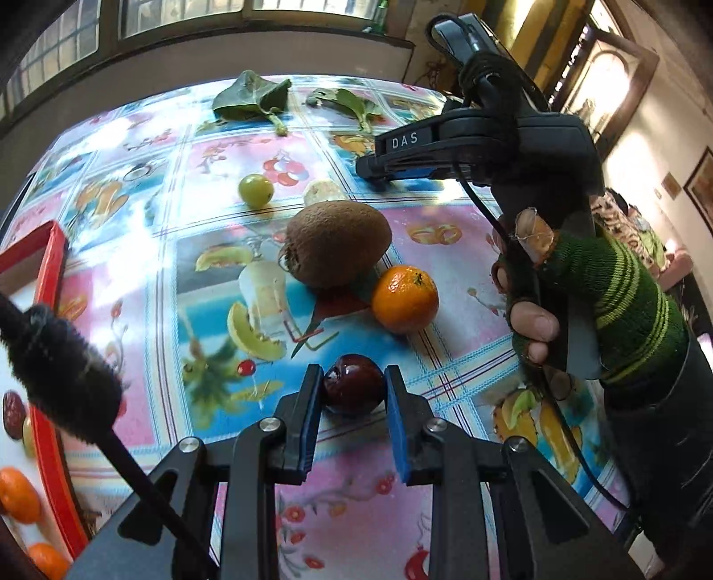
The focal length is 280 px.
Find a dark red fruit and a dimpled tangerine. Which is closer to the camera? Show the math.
Dark red fruit: pixel (354, 388), depth: about 10.5 cm
Dimpled tangerine: pixel (404, 299), depth: about 12.7 cm
Comparison: 10.5 < 12.7
Answer: dark red fruit
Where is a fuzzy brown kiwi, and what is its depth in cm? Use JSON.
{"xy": [336, 242], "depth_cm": 12.6}
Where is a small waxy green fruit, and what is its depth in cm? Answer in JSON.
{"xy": [256, 189], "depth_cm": 16.6}
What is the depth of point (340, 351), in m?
0.139
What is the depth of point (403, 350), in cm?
14.7
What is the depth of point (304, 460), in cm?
6.8
